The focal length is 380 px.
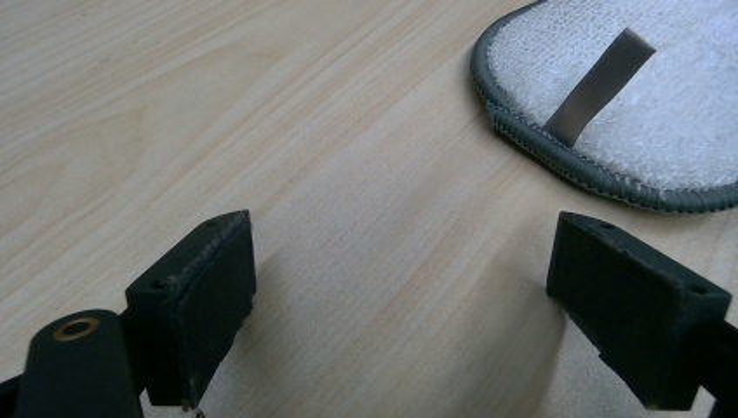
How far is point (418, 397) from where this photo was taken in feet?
0.304

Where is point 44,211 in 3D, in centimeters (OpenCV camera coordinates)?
(-10.1, 0.1, 11.6)

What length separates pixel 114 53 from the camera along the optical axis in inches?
5.82

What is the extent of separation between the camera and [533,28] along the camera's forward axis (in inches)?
5.48

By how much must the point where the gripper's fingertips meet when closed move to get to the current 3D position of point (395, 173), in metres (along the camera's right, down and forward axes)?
(-0.001, -0.019, 0.009)

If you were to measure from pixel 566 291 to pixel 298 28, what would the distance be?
13.7 cm

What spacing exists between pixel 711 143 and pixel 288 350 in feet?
0.445

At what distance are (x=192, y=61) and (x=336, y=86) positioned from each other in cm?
5.8

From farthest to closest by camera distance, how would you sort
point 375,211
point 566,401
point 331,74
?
point 331,74 > point 375,211 > point 566,401

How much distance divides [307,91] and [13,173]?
10.0cm

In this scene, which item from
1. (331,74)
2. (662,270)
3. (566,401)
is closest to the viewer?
(662,270)

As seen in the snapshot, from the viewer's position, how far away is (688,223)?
0.377ft

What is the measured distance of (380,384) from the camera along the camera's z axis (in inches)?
3.70

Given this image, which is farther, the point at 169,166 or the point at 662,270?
the point at 169,166

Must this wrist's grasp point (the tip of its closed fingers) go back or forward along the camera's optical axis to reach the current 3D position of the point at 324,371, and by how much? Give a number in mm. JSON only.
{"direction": "back", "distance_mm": 18}

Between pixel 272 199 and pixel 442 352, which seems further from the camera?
pixel 272 199

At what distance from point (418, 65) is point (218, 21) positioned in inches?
3.38

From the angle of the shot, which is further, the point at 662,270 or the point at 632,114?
the point at 632,114

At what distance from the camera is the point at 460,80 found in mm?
141

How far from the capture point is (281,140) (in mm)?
128

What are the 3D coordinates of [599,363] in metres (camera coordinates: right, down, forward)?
(0.059, 0.040, 0.097)

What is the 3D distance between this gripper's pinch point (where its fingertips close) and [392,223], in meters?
0.004

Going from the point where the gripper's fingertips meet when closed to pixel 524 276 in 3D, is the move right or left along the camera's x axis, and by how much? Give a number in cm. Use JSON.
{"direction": "right", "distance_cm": 3.5}

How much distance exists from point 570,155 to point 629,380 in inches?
2.73

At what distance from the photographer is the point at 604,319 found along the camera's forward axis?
7.4cm

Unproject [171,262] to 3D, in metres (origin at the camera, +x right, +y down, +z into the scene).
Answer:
(-0.035, 0.009, 0.067)

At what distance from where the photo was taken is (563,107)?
113mm
